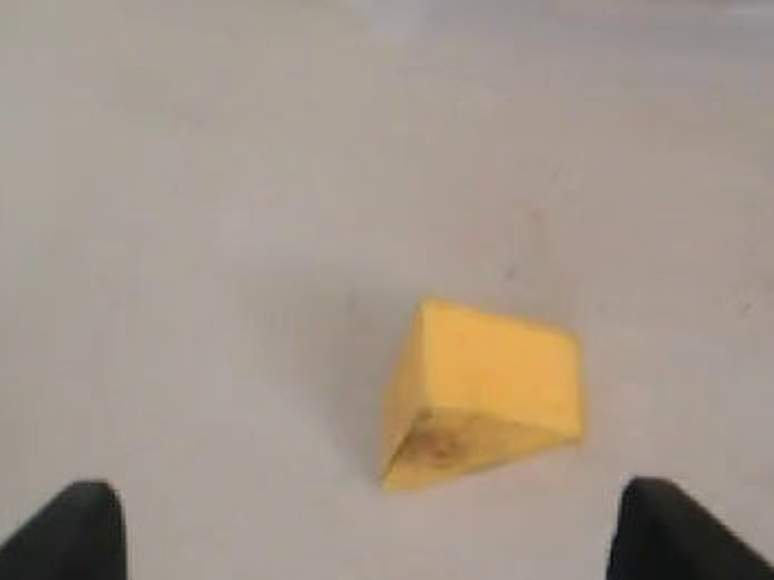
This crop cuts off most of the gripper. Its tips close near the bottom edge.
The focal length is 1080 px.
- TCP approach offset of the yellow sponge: 14 centimetres
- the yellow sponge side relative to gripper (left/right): right
